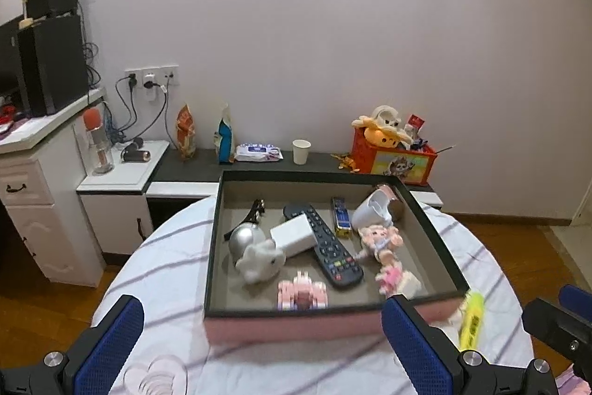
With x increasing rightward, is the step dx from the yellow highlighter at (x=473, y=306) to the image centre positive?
No
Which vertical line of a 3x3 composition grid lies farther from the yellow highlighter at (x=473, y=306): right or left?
Left
